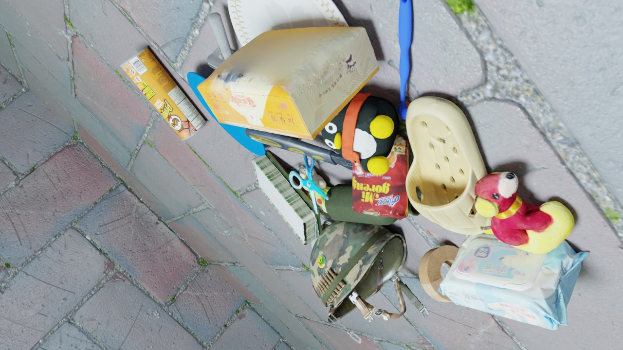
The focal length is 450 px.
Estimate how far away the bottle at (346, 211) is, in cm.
77.9
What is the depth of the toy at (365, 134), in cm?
61.7
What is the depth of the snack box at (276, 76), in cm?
57.8
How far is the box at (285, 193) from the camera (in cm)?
97.6
